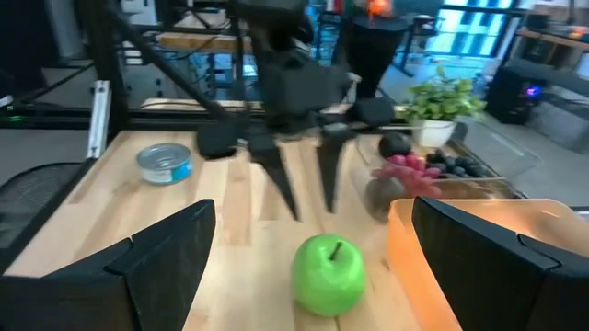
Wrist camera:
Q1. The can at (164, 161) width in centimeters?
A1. Somewhere near 8.1 cm.

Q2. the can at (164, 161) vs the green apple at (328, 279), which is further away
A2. The can lies farther out.

